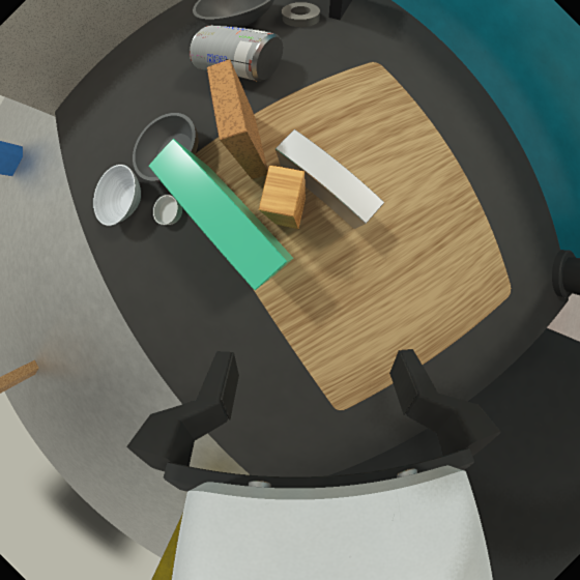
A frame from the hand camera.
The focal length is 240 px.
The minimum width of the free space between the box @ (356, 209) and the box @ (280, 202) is 0.4 inches.
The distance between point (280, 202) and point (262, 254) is 1.7 inches.
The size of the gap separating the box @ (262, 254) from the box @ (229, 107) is 1.1 inches.
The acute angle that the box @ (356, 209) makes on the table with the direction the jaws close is 41°.
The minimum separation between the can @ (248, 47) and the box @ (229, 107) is 1.8 inches.
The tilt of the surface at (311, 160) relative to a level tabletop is 0°.
